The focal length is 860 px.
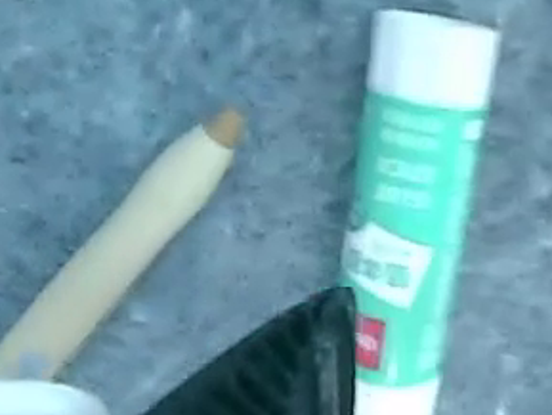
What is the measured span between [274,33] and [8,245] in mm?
62

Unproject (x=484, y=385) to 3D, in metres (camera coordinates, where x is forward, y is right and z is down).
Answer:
(0.156, 0.038, 0.033)

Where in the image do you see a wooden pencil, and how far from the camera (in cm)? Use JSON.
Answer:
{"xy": [117, 245], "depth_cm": 15.4}

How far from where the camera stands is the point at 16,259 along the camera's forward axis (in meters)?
0.167

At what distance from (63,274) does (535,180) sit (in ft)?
0.273

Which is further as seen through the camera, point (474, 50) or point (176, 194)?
point (176, 194)

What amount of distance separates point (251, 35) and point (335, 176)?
0.028m

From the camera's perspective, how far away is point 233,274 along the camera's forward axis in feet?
0.525

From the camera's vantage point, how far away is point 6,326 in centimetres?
17.1

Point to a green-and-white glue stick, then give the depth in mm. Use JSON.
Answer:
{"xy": [411, 226], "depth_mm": 133}

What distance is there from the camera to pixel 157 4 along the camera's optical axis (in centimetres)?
14.9

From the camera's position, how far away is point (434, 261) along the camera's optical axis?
0.134m

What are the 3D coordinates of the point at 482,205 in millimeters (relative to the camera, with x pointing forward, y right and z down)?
(147, 36, 0)

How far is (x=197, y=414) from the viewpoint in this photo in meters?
0.103

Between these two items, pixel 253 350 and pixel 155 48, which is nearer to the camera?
pixel 253 350

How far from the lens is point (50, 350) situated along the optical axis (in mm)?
162

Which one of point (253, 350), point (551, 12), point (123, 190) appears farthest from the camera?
point (123, 190)

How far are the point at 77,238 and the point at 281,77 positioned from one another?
4.8 cm

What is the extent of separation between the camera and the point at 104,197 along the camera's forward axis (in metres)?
0.160
